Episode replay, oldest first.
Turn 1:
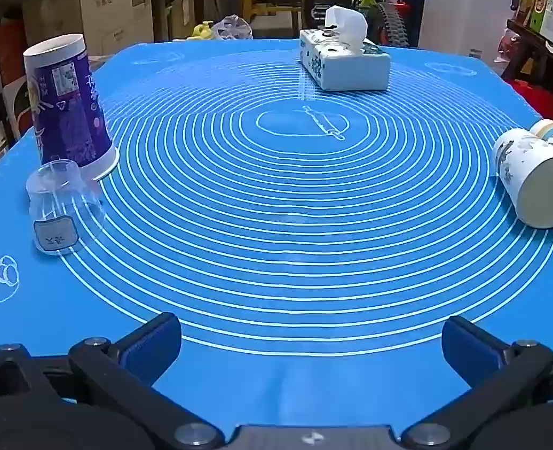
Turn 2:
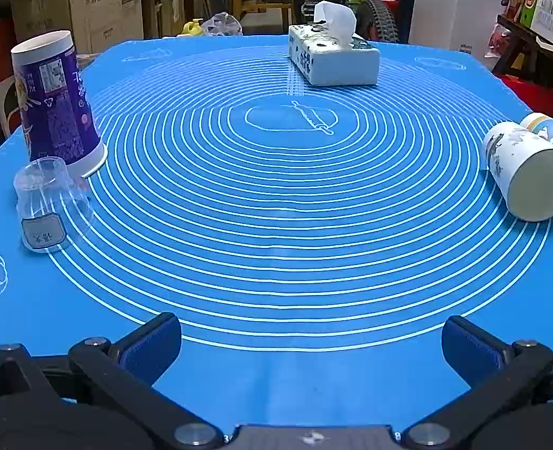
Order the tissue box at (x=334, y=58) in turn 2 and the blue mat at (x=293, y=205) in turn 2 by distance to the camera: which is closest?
The blue mat, by the look of it.
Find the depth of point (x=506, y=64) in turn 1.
Maybe 113.5 cm.
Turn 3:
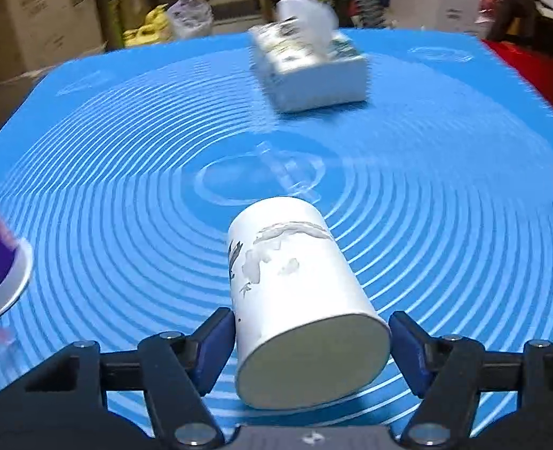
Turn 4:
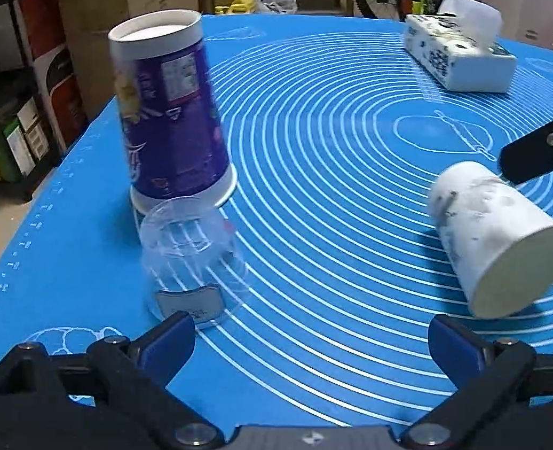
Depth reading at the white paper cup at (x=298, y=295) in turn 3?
Roughly 12.8 cm.
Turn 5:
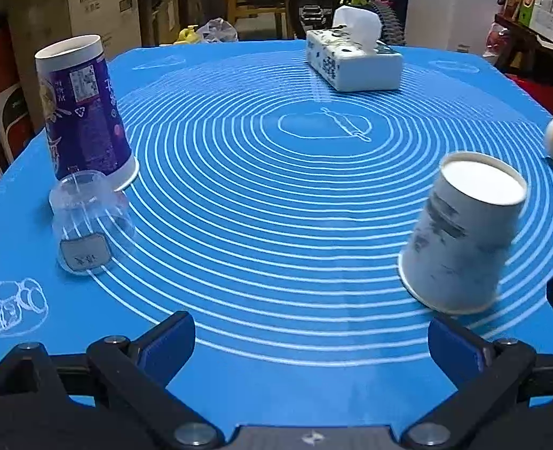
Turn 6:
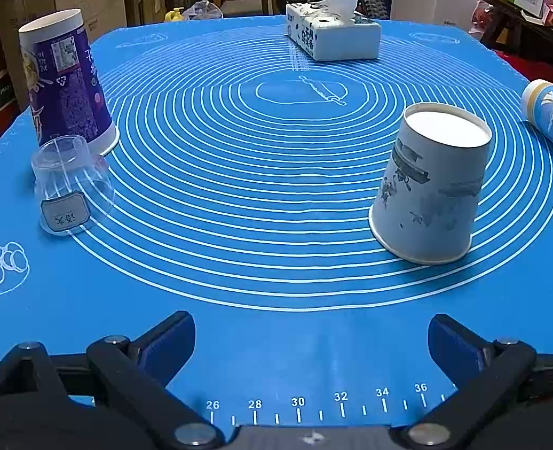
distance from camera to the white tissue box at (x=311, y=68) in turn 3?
It's roughly 33.1 cm from the lens.
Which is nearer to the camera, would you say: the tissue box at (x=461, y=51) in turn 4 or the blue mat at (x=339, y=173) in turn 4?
Looks like the blue mat.
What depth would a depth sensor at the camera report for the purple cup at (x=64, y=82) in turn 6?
It's roughly 26.0 cm from the lens.
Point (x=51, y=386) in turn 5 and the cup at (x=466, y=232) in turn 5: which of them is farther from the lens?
Probably the cup at (x=466, y=232) in turn 5.
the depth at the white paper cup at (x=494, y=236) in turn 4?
Maybe 16.6 cm.
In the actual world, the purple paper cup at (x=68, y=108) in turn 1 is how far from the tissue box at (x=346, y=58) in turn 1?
About 31.1 cm apart.
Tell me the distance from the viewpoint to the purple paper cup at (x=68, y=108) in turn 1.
Maybe 28.0 cm.
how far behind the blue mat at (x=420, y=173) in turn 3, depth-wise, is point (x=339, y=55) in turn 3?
Point (x=339, y=55) in turn 3 is 4.7 cm farther back.
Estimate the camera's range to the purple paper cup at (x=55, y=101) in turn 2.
Roughly 27.2 cm.
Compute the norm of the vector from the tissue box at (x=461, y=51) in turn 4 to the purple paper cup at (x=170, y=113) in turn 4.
It comes to 30.5 cm.
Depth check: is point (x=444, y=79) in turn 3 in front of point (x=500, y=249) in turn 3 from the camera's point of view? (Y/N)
N
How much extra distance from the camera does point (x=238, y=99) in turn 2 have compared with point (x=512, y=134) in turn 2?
That's about 15.3 cm.
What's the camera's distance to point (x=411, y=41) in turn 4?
About 43.8 cm from the camera.
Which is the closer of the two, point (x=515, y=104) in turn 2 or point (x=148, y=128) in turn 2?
Closer: point (x=148, y=128) in turn 2
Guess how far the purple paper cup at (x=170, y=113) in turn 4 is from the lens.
21.1 cm.
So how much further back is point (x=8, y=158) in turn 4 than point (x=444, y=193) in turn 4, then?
Depth difference is 66.4 cm.
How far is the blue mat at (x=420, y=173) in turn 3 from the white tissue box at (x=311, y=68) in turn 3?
~13.3 cm
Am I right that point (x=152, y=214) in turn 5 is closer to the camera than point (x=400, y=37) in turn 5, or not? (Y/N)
Y
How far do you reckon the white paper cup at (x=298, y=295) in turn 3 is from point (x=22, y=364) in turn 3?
Roughly 18.9 cm in a straight line.
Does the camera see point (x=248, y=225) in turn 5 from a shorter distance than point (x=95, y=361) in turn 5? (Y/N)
N
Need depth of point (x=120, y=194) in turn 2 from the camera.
Maybe 29.9 cm.
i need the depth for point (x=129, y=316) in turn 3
I'd say 22.1 cm.
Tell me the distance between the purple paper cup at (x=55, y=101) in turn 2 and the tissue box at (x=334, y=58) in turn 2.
Roughly 31.1 cm.
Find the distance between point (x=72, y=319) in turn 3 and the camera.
Its depth is about 22.1 cm.
